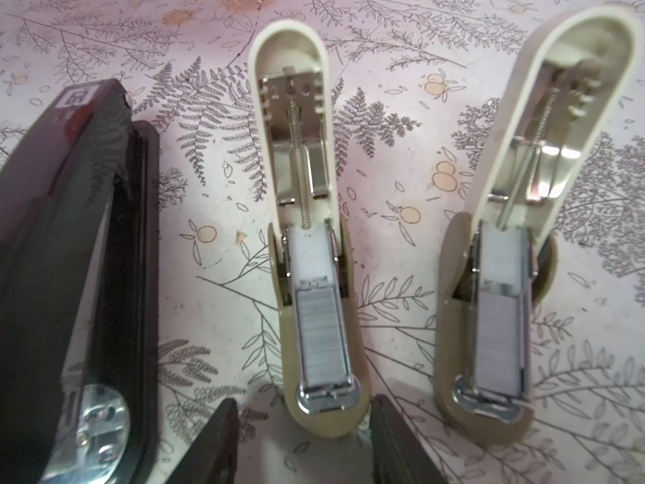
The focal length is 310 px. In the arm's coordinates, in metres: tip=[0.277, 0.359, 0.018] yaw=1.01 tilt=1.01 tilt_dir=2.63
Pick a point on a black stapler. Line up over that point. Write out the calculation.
Black stapler: pixel (15, 324)
Where the gripper would land: (300, 415)
Gap right in the image ≈ -0.054 m
Gap up in the image ≈ 0.013 m
Image right, in the arm's axes = (cos(yaw), sin(yaw)) = (cos(1.01), sin(1.01)) = (0.532, 0.847)
Image up, in the arm's axes = (-sin(yaw), cos(yaw)) = (-0.847, 0.532)
Move = gap right × image right + gap up × image up = -0.054 × (0.532, 0.847) + 0.013 × (-0.847, 0.532) = (-0.040, -0.039) m
Target = tip + move = (0.277, 0.359) + (-0.040, -0.039) = (0.237, 0.320) m
Length of the move = √((-0.040)² + (-0.039)²) = 0.056 m
Already lined up (within 0.02 m)? 0.056 ≥ 0.02, so no
